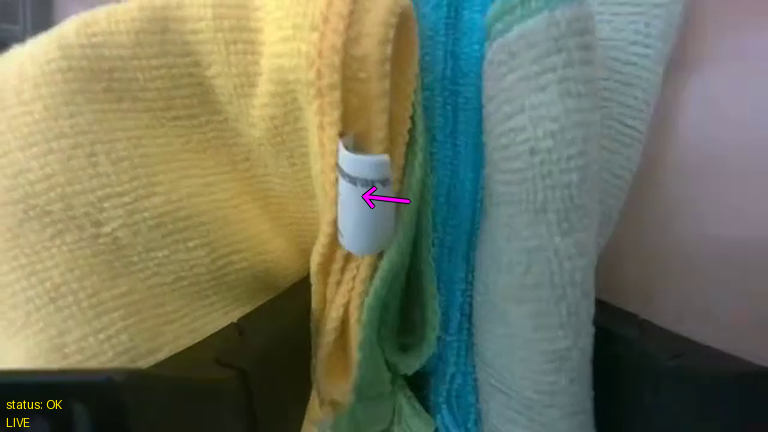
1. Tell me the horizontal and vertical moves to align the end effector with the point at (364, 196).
14mm to the left, 34mm up
